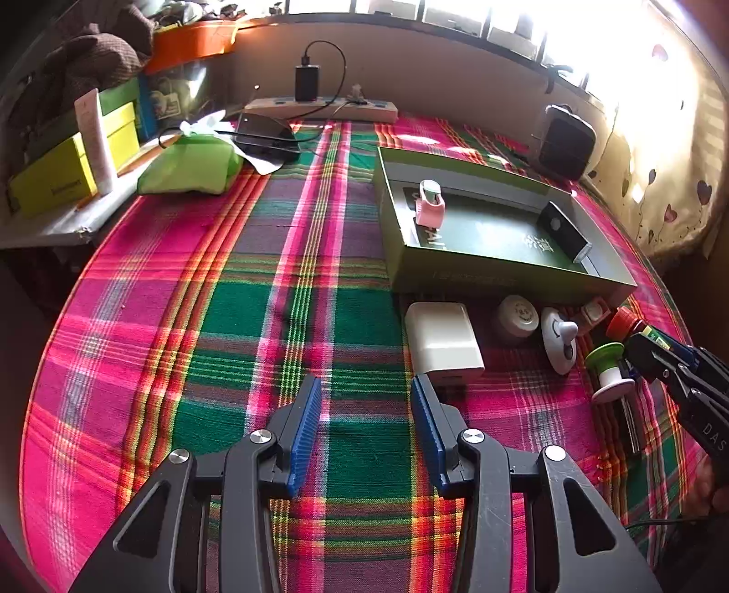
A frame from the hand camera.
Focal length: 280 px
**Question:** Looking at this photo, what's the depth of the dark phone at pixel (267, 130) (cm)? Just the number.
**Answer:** 27.3

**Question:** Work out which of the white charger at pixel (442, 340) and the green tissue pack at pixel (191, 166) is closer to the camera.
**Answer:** white charger

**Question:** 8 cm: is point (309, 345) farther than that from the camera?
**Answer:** yes

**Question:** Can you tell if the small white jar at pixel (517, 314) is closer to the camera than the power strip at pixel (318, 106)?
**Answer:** yes

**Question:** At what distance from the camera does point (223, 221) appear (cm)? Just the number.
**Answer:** 19.2

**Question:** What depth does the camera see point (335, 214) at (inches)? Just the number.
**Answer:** 8.2

